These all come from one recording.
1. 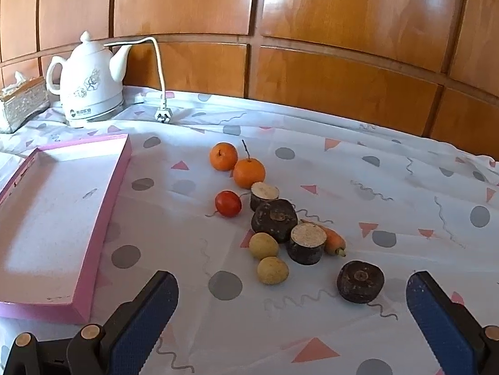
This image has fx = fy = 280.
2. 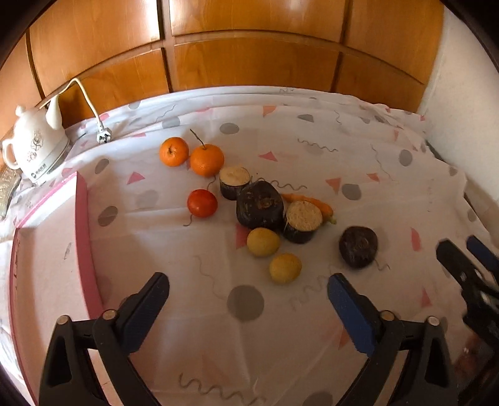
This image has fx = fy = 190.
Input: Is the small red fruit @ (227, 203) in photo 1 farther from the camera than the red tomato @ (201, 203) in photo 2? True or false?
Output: True
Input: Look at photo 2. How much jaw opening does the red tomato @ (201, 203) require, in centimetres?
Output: About 3.0 centimetres
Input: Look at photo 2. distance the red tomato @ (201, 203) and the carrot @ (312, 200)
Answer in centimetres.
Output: About 10.9 centimetres
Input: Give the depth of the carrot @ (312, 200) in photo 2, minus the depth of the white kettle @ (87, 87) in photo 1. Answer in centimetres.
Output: -22.5 centimetres
